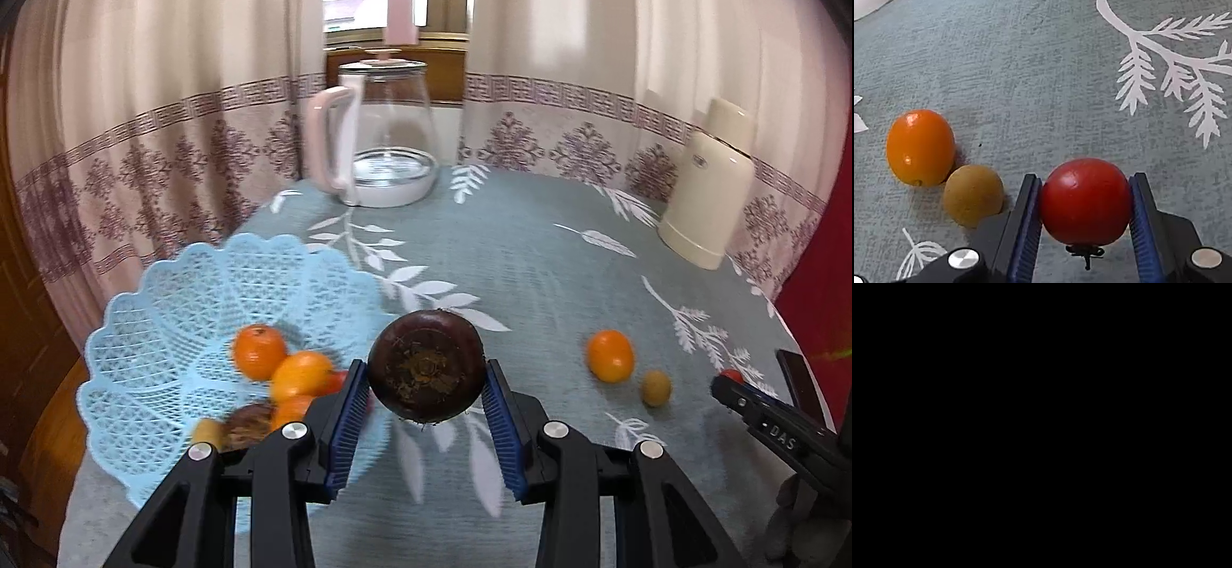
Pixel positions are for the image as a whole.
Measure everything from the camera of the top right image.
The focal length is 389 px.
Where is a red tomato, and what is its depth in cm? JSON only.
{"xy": [1086, 202], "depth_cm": 10.4}
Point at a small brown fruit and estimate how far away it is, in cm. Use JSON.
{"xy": [973, 196], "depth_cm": 15.4}
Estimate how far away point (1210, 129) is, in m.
0.16
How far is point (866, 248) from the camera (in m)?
0.17
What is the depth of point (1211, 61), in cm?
18.8
